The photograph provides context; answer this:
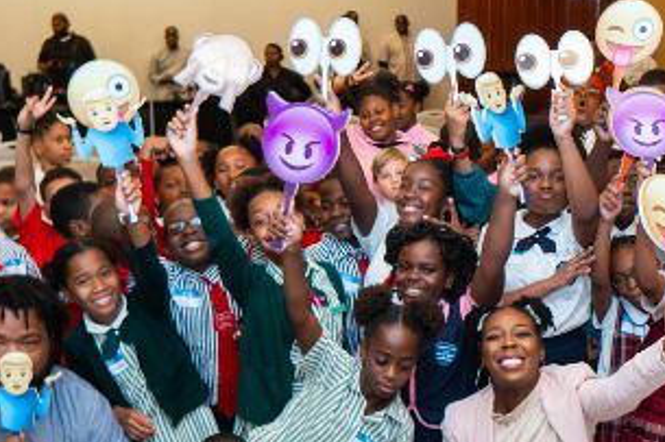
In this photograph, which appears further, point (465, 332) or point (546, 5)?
point (546, 5)

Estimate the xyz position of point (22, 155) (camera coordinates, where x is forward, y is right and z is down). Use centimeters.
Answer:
(434, -115, -24)

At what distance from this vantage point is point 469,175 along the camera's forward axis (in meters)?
4.38

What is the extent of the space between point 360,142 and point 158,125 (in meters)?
8.40

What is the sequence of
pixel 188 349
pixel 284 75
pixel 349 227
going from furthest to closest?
pixel 284 75 → pixel 349 227 → pixel 188 349

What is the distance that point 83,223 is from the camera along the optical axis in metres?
3.95

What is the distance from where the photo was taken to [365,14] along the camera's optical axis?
14.0 m

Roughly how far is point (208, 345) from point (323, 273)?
43cm

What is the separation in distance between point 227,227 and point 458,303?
771 mm

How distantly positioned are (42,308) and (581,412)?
4.67 ft

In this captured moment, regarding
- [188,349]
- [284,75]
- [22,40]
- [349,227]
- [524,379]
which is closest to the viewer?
[524,379]

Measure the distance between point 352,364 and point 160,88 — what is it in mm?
10271

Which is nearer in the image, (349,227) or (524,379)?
(524,379)

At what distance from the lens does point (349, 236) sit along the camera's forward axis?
162 inches

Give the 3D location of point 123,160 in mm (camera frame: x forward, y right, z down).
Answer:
(3328, -601, -173)

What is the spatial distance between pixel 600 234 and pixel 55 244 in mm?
2078

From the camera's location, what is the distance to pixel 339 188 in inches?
159

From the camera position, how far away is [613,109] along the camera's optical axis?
11.2 ft

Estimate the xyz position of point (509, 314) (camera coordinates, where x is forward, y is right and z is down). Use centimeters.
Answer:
(283, 46, 24)

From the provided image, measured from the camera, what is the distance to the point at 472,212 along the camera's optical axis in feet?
14.4

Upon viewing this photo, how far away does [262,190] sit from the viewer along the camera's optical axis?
11.7 ft

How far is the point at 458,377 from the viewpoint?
3261mm

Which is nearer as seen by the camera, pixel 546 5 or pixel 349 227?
pixel 349 227
